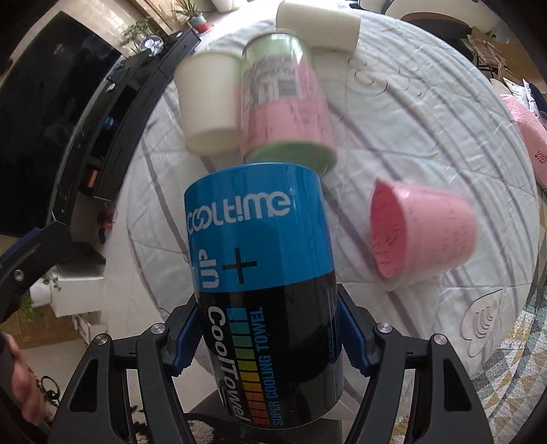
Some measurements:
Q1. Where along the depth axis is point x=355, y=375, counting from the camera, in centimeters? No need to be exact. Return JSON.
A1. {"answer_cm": 14}

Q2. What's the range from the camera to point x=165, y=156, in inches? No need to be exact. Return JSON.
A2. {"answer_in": 8}

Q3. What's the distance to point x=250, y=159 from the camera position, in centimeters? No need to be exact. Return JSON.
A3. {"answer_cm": 12}

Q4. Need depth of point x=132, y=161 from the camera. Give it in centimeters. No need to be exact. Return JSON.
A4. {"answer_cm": 122}

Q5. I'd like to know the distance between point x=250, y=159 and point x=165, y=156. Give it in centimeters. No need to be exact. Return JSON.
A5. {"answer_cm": 14}

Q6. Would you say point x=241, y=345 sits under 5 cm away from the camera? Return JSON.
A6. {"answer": false}

